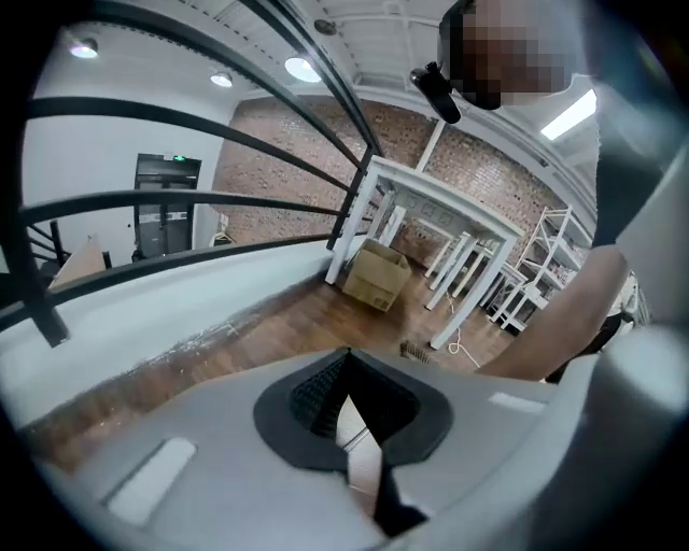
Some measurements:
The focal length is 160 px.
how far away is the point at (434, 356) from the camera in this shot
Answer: 61.6 cm
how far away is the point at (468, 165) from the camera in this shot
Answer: 133.3 cm
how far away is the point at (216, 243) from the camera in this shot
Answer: 294.7 cm
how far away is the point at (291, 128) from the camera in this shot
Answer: 195.6 cm
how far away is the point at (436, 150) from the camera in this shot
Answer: 142.3 cm
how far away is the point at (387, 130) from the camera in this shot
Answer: 155.0 cm
